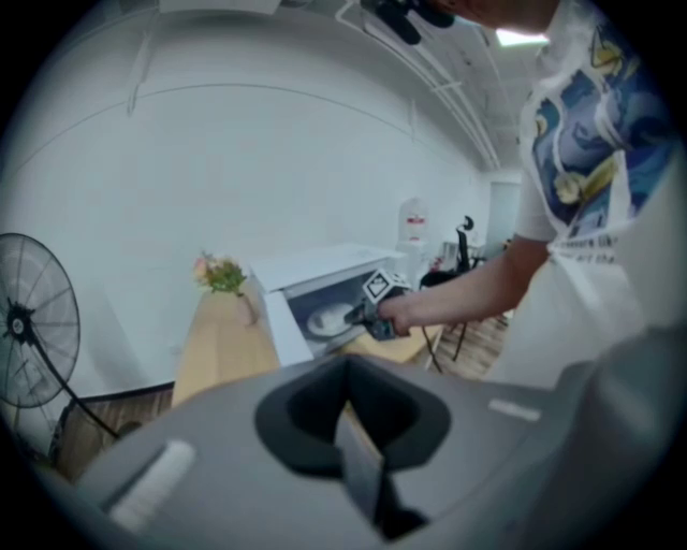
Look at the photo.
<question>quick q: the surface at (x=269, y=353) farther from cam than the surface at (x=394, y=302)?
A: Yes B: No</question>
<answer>A</answer>
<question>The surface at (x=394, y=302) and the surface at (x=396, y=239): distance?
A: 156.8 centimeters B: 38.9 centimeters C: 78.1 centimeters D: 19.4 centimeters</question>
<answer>A</answer>
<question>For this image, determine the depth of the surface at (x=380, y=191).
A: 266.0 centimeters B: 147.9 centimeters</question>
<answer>B</answer>
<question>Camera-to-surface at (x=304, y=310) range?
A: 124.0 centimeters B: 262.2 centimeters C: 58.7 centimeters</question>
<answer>C</answer>
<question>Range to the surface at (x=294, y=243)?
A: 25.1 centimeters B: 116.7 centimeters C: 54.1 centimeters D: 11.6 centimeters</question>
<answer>B</answer>
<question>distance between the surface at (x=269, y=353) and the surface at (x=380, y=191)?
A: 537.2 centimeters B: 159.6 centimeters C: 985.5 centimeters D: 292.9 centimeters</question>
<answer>B</answer>
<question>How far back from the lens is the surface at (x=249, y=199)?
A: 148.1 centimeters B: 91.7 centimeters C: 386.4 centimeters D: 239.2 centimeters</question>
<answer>B</answer>
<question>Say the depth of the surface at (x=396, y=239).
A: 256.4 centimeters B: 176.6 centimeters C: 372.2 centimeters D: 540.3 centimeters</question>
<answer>B</answer>
